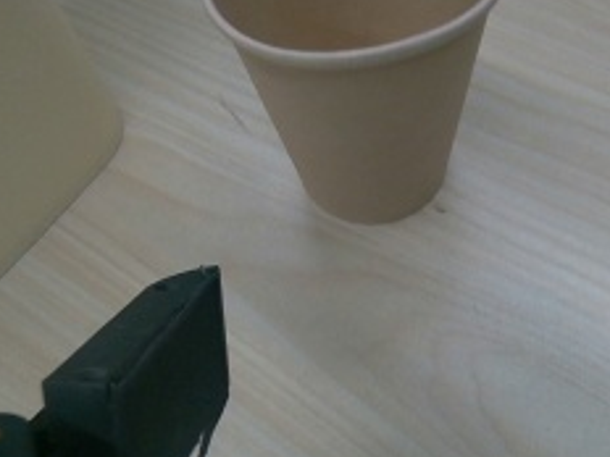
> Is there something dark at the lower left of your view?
Yes, a dark, angular object is at the lower left.
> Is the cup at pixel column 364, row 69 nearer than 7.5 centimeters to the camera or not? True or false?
false
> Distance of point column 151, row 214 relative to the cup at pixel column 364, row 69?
11.4 centimeters
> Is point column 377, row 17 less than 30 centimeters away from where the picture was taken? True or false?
true
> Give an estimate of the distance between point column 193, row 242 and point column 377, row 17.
9.8 centimeters
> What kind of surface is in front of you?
It is a pale surface with a light wood-grain pattern.
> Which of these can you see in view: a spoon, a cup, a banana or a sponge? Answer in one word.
Cup
